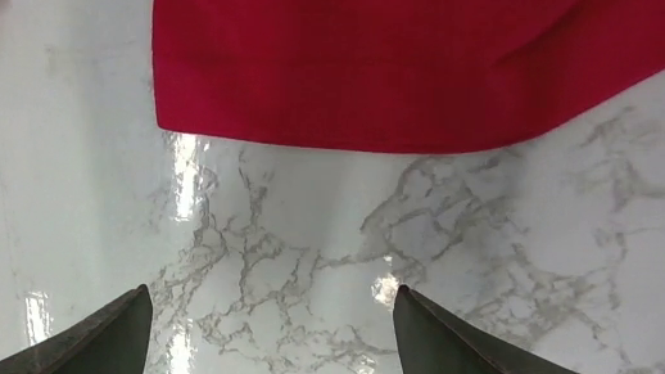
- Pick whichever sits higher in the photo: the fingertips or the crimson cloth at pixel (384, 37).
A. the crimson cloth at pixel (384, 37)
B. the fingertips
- A
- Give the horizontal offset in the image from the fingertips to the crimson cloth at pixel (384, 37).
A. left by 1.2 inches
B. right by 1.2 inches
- B
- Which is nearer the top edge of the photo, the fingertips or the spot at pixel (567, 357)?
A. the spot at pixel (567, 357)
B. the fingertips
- B
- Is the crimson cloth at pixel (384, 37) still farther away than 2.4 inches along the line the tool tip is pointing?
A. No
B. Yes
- A
